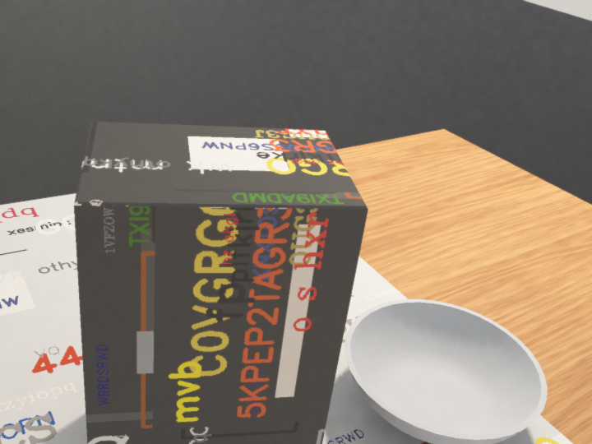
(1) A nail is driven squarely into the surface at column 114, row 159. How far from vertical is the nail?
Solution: Roughly 0 deg.
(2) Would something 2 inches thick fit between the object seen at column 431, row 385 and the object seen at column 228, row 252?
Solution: No.
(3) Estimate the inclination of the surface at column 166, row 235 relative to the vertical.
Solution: Roughly 0 deg.
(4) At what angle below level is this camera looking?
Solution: Roughly 30 deg.
